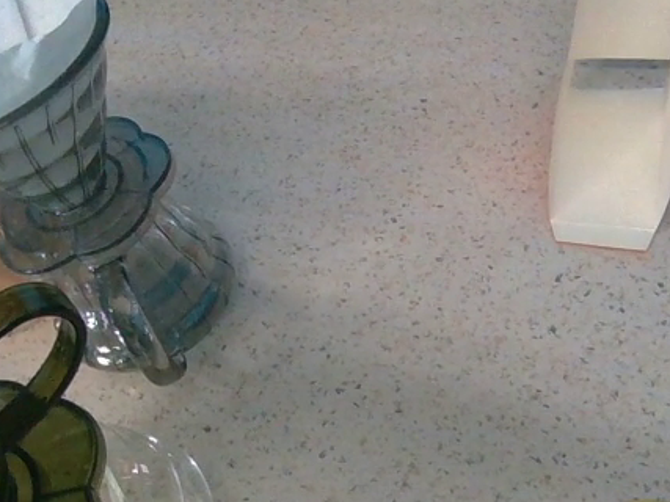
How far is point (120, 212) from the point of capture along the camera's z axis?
0.270m

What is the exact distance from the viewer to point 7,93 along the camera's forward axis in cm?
20.0

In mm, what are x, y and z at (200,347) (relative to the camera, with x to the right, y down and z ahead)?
(-76, 54, 339)

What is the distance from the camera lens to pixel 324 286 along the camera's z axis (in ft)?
1.151

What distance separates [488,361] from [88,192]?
205mm

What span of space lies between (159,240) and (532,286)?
19.3cm

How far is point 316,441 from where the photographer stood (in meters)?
0.294

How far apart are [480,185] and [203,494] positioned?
23.5 cm

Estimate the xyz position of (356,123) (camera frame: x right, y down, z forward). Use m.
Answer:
(0.014, -0.086, 0.431)

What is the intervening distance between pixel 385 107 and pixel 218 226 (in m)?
0.142

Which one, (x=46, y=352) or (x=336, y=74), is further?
(x=336, y=74)

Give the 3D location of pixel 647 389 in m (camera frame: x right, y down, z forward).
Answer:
(0.143, 0.064, 0.284)

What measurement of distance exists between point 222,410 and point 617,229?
0.224 m

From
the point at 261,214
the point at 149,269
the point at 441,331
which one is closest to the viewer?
the point at 149,269

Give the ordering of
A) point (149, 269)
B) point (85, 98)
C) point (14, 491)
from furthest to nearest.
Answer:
point (149, 269) → point (85, 98) → point (14, 491)

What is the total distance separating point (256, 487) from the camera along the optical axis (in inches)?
11.20

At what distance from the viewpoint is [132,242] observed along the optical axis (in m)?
0.262

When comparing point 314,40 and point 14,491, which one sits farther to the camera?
point 314,40

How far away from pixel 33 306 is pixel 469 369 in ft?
0.692

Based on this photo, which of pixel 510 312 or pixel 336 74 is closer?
pixel 510 312

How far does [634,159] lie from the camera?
1.011 feet

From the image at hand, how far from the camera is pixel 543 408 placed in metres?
0.287

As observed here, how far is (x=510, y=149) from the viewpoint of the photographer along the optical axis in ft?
1.281
